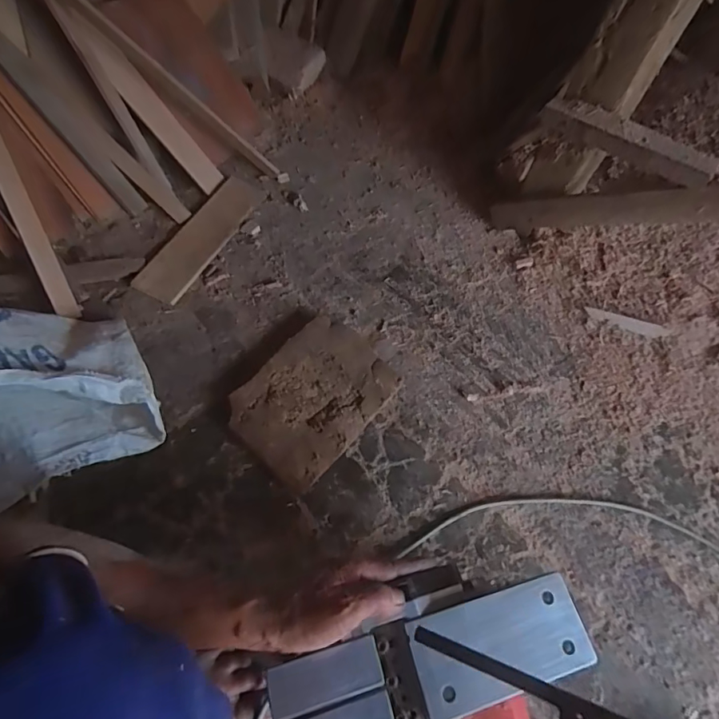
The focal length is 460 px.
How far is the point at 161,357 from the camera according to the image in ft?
2.25

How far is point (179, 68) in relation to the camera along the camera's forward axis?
0.88m

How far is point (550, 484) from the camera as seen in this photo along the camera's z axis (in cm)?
64.2

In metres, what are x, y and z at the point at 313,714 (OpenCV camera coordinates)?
(-0.036, 0.275, 0.360)

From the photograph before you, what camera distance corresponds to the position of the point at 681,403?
0.73m

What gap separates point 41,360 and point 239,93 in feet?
2.31

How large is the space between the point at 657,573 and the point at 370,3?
1.24 m

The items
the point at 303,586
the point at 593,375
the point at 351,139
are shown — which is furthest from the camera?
the point at 351,139

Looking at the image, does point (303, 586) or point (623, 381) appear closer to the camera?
point (303, 586)

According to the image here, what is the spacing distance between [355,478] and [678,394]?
1.763ft

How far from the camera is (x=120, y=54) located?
2.344 feet

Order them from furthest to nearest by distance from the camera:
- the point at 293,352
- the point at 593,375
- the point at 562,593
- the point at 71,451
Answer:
the point at 593,375 → the point at 293,352 → the point at 71,451 → the point at 562,593

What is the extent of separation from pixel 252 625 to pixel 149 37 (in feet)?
3.04

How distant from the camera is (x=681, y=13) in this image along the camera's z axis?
22.77 inches

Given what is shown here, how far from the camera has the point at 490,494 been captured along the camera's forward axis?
0.62 meters

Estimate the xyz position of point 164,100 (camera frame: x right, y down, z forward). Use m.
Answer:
(-0.329, -0.436, 0.782)

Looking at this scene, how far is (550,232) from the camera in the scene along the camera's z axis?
851mm

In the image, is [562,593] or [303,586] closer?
[303,586]

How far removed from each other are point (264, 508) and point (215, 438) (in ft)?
0.38

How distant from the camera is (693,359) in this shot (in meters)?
0.77

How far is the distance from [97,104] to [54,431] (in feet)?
1.83

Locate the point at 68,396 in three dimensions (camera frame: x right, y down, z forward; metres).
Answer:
(-0.352, 0.045, 0.562)
